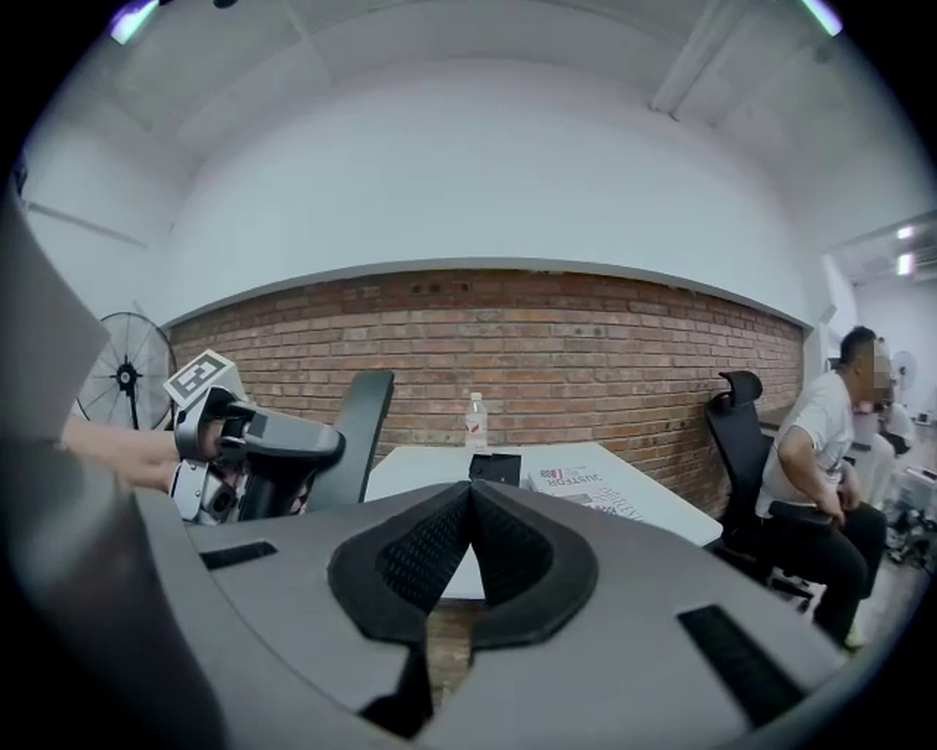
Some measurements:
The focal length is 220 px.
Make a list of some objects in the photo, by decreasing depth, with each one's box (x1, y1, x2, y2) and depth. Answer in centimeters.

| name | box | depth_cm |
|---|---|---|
| clear plastic bottle | [466, 393, 488, 451] | 68.8 |
| black box | [468, 453, 521, 486] | 48.1 |
| white printed box | [529, 466, 644, 521] | 45.3 |

